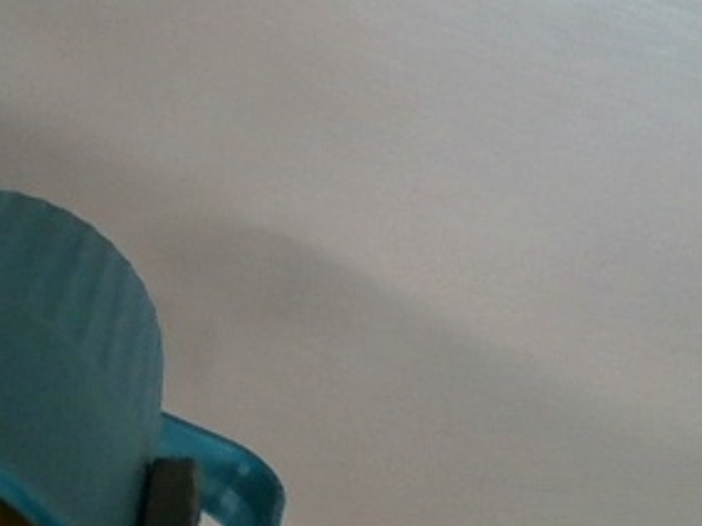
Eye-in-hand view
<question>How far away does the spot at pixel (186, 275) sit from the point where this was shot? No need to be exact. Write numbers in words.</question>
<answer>twenty-nine centimetres</answer>
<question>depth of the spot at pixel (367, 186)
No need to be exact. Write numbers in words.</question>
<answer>twenty-eight centimetres</answer>
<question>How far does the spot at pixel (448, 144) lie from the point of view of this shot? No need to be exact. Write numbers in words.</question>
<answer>twenty-eight centimetres</answer>
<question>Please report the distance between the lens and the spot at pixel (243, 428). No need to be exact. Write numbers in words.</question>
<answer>thirty-one centimetres</answer>
